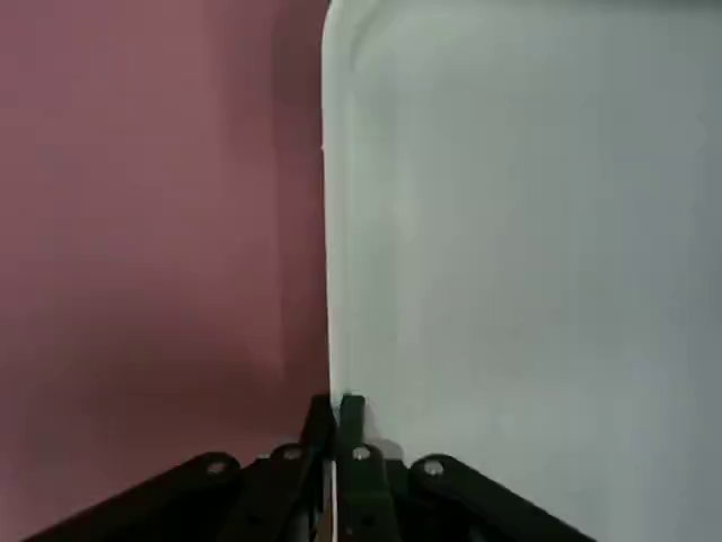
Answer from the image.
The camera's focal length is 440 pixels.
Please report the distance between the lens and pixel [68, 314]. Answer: 14.5 centimeters.
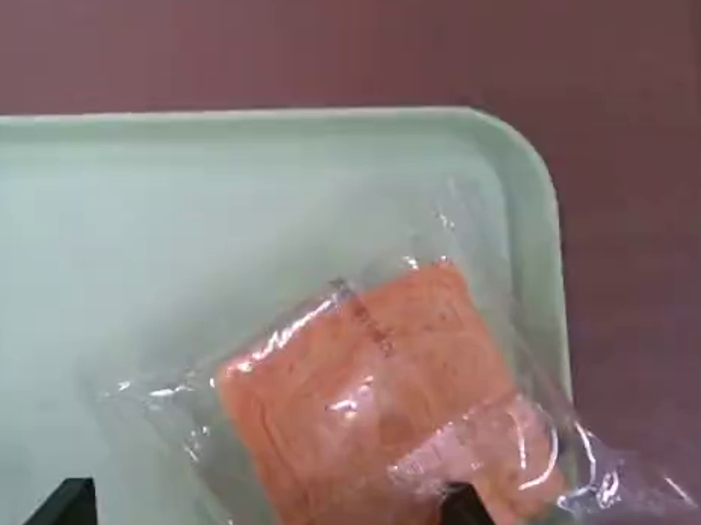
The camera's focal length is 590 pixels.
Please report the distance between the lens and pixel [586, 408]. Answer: 19.6 centimeters.
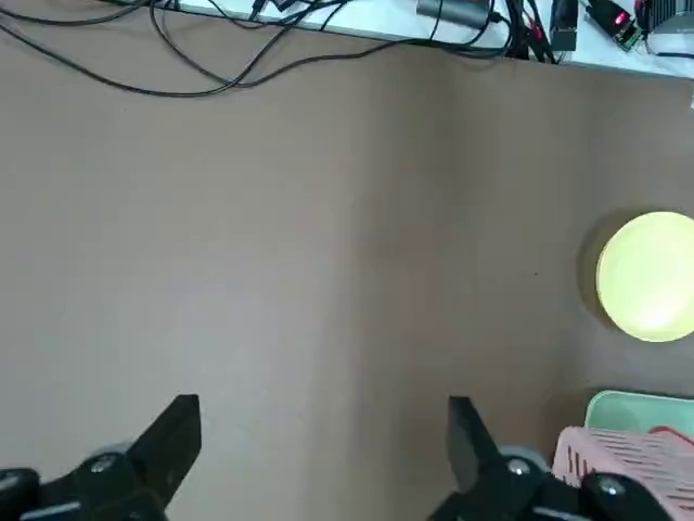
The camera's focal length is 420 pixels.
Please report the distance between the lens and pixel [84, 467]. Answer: 9.6 centimeters.
